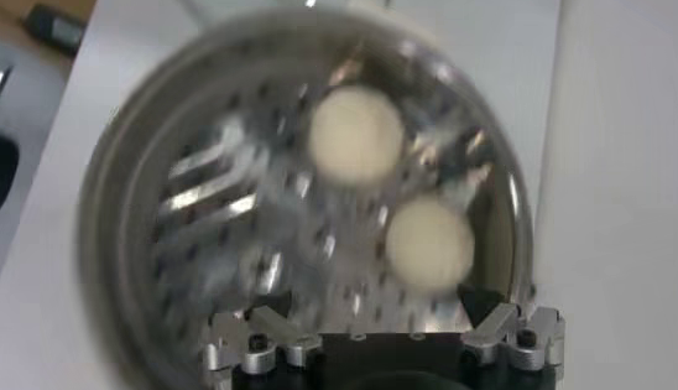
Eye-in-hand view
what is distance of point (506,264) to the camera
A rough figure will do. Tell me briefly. From where the picture was taken, point (506,264) is about 12in away.
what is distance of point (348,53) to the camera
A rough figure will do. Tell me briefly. From where the picture was taken, point (348,53) is about 12in away.
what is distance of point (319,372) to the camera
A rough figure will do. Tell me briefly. From where the picture was taken, point (319,372) is about 6in away.
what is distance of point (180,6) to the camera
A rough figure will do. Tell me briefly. From where the picture was taken, point (180,6) is about 19in away.
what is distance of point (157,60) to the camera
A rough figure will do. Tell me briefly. From where the picture was taken, point (157,60) is about 18in away.
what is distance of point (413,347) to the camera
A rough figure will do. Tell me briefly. From where the picture was taken, point (413,347) is about 6in away.
